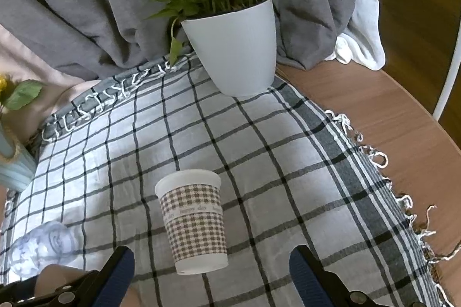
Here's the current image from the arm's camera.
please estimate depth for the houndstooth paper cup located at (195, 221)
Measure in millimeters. 216mm.
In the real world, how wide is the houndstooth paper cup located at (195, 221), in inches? 2.3in.
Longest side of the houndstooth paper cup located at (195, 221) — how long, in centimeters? 10.0cm.
